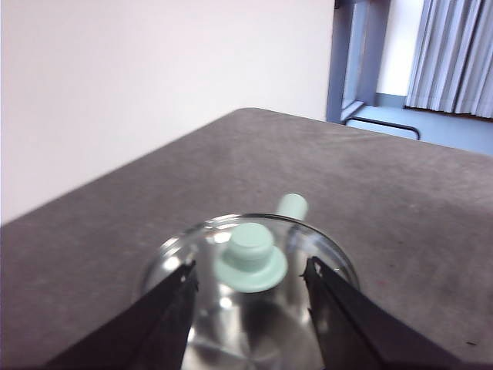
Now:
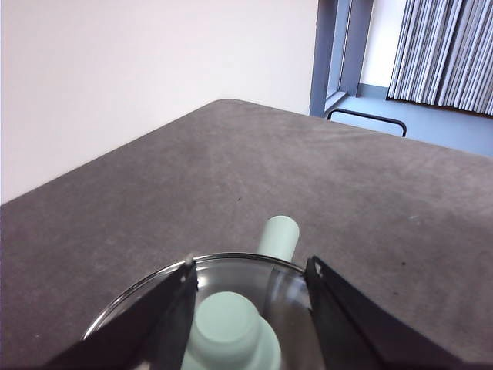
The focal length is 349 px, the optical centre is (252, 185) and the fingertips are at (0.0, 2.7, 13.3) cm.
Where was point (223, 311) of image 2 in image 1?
[249, 231]
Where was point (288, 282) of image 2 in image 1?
[300, 237]
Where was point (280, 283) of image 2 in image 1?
[294, 235]
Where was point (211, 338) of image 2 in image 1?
[240, 244]
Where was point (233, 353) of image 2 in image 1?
[255, 254]
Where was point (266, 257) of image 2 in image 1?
[280, 217]
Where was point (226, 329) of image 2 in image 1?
[250, 240]
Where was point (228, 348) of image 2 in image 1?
[251, 251]
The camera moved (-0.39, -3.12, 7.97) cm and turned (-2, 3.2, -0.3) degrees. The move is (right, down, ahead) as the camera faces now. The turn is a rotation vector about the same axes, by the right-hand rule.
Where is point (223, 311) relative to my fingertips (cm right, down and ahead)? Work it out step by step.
In image 1: (249, 231)
Lens distortion: small
Corrected for the turn = (249, 231) rotated by (2, -3.2, 0.3) degrees = (229, 219)
Disparity in y = 219 - 311 = -92 px
Pixels from centre = 219 - 185 = 34 px
Depth = (focal length · move down - pixels from centre · move ahead) / disparity = (349 · (-3.12) - 34 · 7.97) / (-92) = (-1088.88 - 270.98) / (-92) = -1359.86 / (-92) = 14.8 cm
Right of the camera = (x - centre x) · depth / focal length = (223 - 252) · 14.8 / 349 = -1.2 cm
Down from the camera = (y - centre y) · depth / focal length = (311 - 185) · 14.8 / 349 = 5.3 cm
Offset = (right, down, depth) - fingertips = (-1.2, 5.3, 14.8) - (0.0, 2.7, 13.3) = (-1.2, 2.6, 1.5) cm
If I closed now, would that point be between the fingertips? no
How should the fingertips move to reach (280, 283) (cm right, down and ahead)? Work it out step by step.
In image 1: (294, 235)
Lens distortion: small
Corrected for the turn = (294, 235) rotated by (2, -3.2, 0.3) degrees = (274, 223)
Disparity in y = 223 - 283 = -60 px
Pixels from centre = 223 - 185 = 38 px
Depth = (focal length · move down - pixels from centre · move ahead) / disparity = (349 · (-3.12) - 38 · 7.97) / (-60) = (-1088.88 - 302.86) / (-60) = -1391.74 / (-60) = 23.2 cm
Right of the camera = (x - centre x) · depth / focal length = (280 - 252) · 23.2 / 349 = 1.9 cm
Down from the camera = (y - centre y) · depth / focal length = (283 - 185) · 23.2 / 349 = 6.5 cm
Offset = (right, down, depth) - fingertips = (1.9, 6.5, 23.2) - (0.0, 2.7, 13.3) = (1.9, 3.8, 9.9) cm
If I closed now, would that point be between the fingertips? no
